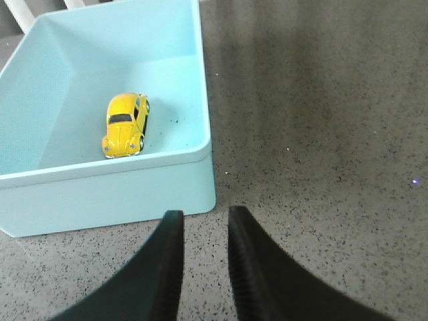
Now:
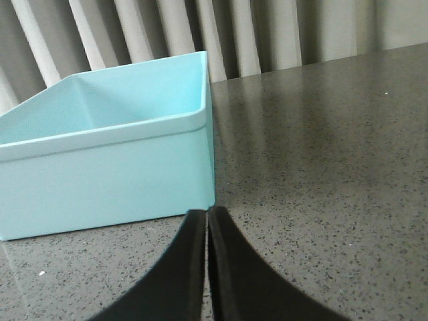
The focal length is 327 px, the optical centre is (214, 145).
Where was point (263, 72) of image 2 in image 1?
out of view
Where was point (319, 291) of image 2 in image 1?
hidden
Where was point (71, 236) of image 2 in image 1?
[82, 234]
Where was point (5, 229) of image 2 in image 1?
[15, 231]
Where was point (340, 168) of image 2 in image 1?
[335, 161]
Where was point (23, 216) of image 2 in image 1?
[31, 223]
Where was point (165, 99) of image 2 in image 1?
[149, 42]
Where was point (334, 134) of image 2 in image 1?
[331, 109]
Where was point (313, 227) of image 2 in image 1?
[307, 238]
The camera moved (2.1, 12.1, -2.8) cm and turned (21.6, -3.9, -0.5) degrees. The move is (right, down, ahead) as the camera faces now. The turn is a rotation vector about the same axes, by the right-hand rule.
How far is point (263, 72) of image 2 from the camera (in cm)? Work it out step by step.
Match in image 1: out of view, so can't triangulate
Depth ~ 77.9 cm
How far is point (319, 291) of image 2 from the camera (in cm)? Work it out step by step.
Match in image 1: hidden, so can't triangulate
Depth ~ 21.4 cm
